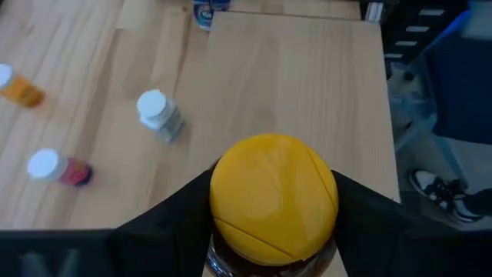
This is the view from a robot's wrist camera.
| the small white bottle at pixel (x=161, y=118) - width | 2.0 inches. |
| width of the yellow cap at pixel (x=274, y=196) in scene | 1.8 inches. |
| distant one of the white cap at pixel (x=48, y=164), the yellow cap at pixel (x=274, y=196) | The white cap. |
